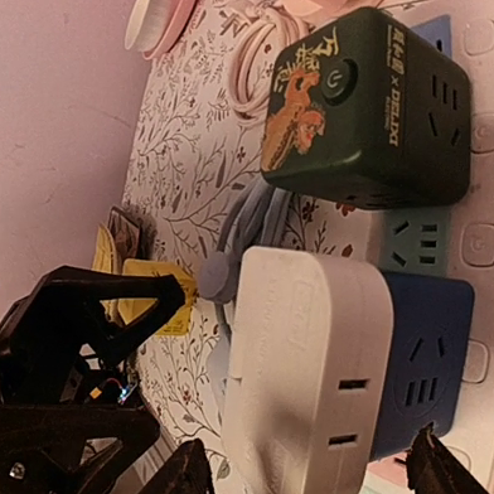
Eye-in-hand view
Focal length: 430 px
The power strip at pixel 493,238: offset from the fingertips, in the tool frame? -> The fingertips will meet the power strip at pixel 493,238 after a gripper-frame move of 2.6 inches to the right, 1.1 inches up and 2.5 inches forward.
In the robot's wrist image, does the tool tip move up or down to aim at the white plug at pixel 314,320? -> That's a move up.
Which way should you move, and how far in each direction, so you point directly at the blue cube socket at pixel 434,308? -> Shift 1.6 inches to the right and 0.5 inches up.
